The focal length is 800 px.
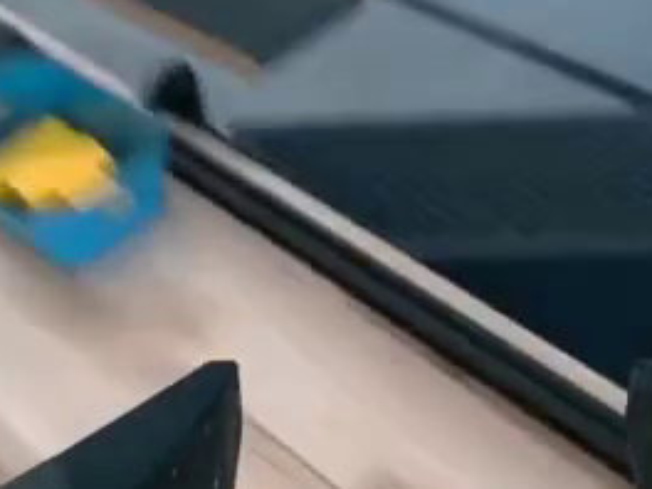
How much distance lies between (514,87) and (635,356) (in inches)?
46.09

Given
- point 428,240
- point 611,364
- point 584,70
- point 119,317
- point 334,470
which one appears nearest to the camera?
point 334,470

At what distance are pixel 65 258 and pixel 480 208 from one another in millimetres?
530

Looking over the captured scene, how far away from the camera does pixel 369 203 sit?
0.922m

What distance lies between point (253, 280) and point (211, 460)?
407 millimetres

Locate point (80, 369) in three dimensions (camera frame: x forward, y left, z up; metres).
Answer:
(0.458, 0.139, -0.071)

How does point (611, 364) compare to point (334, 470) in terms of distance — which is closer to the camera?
point (334, 470)

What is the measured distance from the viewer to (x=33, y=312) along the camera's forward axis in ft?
1.602

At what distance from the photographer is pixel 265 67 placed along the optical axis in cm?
214.0

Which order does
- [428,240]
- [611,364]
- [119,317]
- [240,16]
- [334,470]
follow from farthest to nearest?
[240,16], [611,364], [428,240], [119,317], [334,470]

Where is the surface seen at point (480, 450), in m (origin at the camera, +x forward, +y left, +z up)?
(0.407, -0.080, -0.106)

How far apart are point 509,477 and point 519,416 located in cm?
3.6

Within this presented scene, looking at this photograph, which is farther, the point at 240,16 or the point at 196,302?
the point at 240,16

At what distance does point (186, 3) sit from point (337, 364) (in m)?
2.118

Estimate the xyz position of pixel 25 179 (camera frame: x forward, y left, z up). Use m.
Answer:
(0.523, 0.192, 0.042)

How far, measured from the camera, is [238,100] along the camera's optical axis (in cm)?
203.9

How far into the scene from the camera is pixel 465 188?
928 mm

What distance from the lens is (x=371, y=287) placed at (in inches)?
18.50

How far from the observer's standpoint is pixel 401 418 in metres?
0.423

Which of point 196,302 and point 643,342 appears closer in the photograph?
point 196,302

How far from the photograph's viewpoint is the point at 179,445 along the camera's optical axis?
78mm

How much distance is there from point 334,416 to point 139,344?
124 millimetres

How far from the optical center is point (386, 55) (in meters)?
2.145
